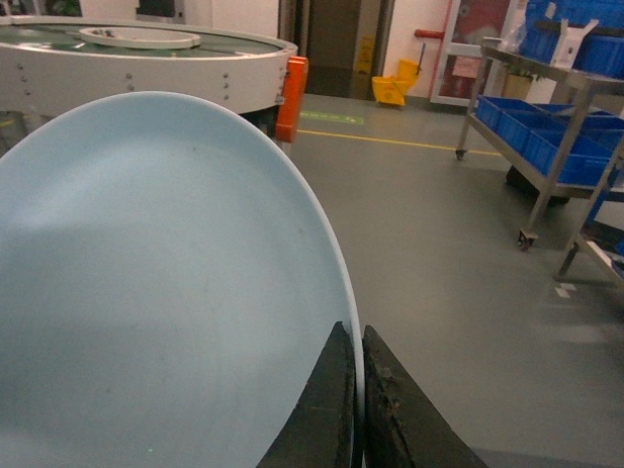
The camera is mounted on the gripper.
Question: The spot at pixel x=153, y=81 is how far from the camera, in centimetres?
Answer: About 152.7 centimetres.

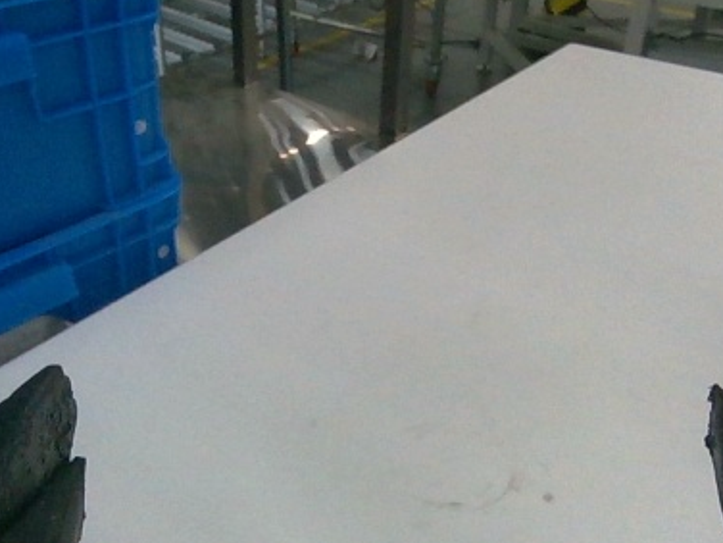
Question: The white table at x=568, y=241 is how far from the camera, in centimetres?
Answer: About 62.0 centimetres.

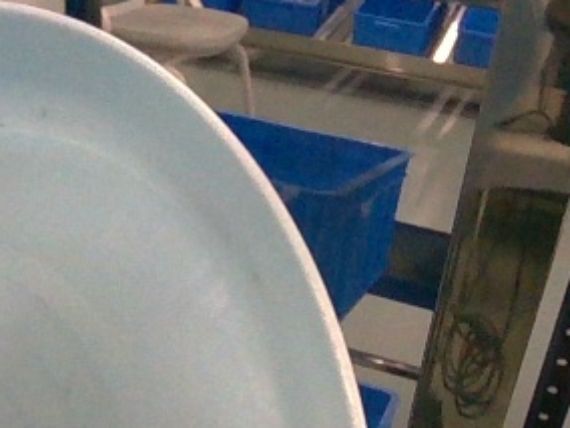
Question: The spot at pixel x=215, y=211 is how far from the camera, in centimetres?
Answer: About 11.6 centimetres.

